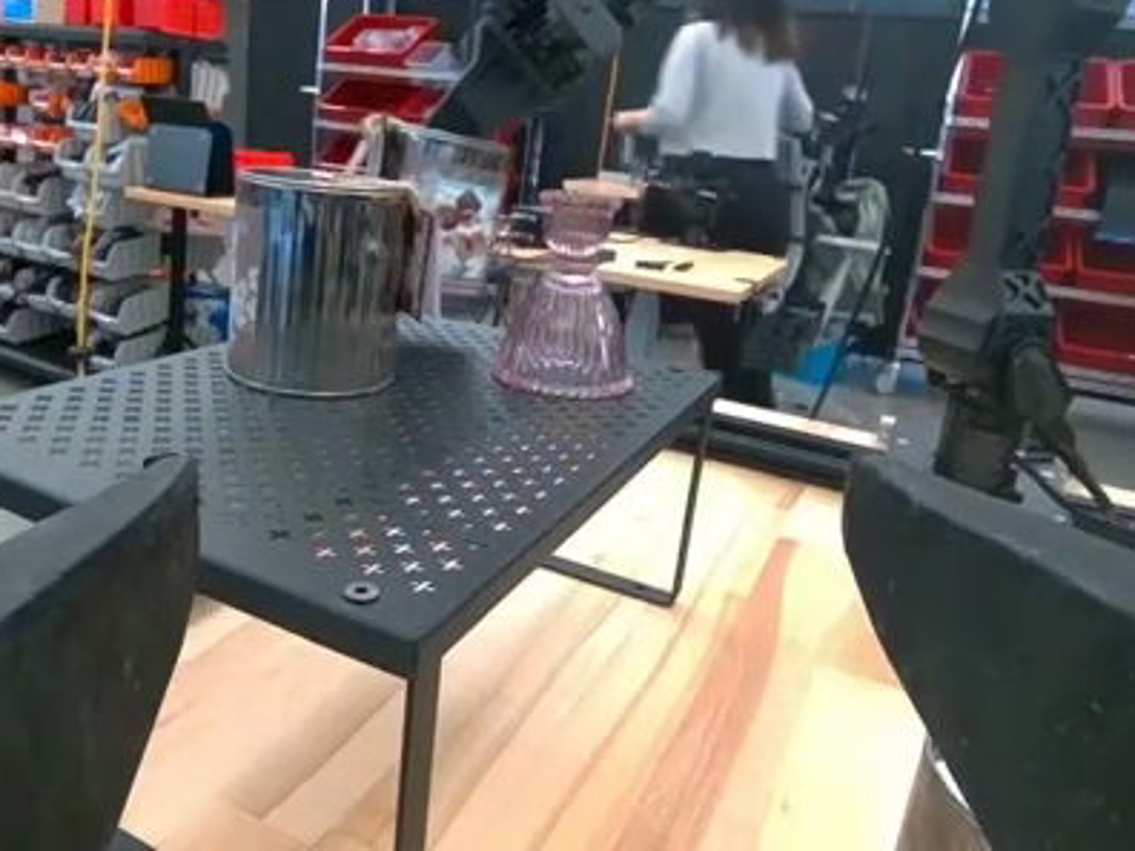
1. open gripper how much for the tin located at (x=313, y=276)? A rough figure will do. Spell it out.
Seventy millimetres.
2. I'd like to know the distance between the tin located at (x=313, y=276) and the pink cup located at (x=568, y=290). A rough figure will do. Spell it out.
One hundred twenty-seven millimetres.
3. distance camera the stand located at (x=356, y=465)
A rough figure will do. Spell it out.
Three hundred thirty-three millimetres.
